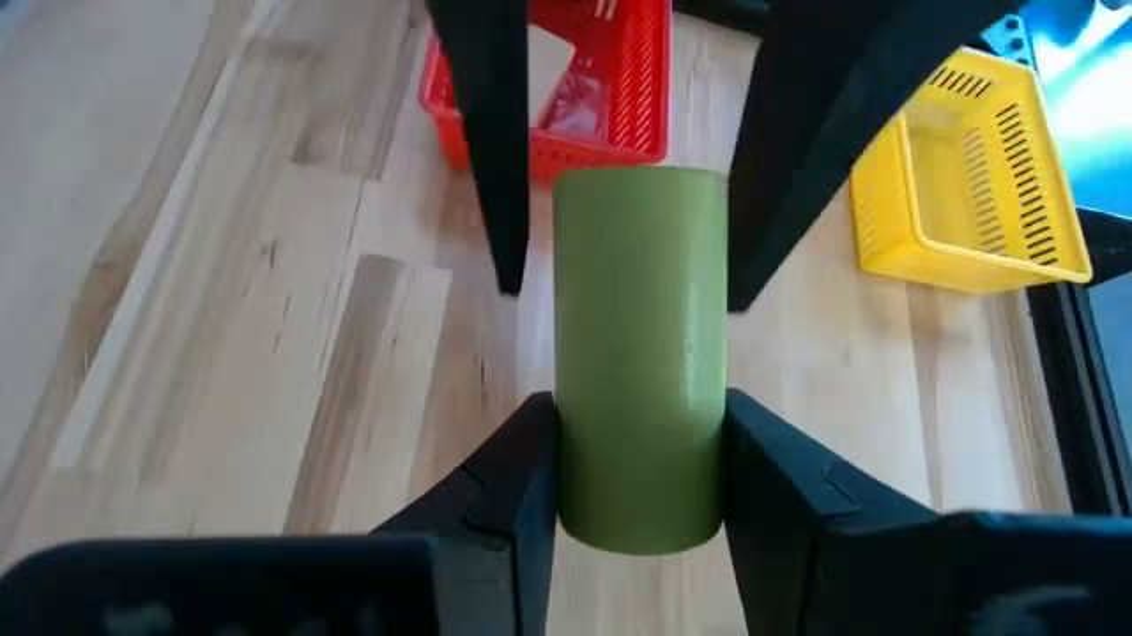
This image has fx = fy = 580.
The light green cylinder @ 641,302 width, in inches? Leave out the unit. 1.1
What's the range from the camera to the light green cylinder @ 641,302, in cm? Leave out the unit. 8.8
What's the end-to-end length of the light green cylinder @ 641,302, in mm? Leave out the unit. 61
